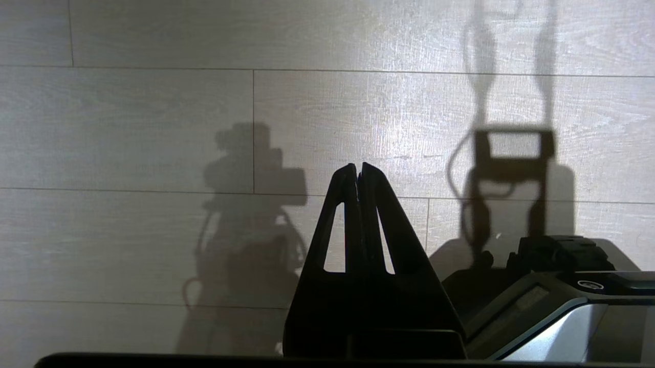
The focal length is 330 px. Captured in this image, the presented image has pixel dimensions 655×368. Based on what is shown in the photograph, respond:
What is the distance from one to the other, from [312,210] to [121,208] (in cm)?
32.2

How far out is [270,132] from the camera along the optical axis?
531mm

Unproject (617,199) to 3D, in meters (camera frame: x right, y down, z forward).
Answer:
(0.461, 0.020, 0.530)

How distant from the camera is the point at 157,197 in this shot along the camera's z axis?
0.549 metres

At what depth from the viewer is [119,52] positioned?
521mm

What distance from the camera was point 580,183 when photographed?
52.9 cm

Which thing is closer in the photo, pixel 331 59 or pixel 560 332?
pixel 560 332

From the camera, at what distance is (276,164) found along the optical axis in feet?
1.761

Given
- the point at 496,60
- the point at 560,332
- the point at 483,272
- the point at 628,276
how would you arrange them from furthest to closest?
the point at 483,272 > the point at 496,60 > the point at 628,276 > the point at 560,332

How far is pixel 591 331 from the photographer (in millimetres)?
303

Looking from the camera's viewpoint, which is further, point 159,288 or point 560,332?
point 159,288

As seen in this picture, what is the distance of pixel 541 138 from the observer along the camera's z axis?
0.521 m

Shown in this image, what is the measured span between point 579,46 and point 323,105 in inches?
15.55

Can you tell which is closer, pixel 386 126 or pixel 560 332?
pixel 560 332

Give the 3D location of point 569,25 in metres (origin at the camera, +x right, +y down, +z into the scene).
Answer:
(0.360, -0.242, 0.497)

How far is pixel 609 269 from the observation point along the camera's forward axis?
0.413 metres

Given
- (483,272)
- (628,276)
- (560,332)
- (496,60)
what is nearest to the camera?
(560,332)

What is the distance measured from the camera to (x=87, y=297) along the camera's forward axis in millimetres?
577

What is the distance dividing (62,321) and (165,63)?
0.489 m

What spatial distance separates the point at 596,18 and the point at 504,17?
0.445 feet

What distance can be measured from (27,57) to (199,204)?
0.356 metres

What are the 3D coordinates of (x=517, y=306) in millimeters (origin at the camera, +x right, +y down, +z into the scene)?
(199, 127, 350)

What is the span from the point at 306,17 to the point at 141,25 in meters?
0.258
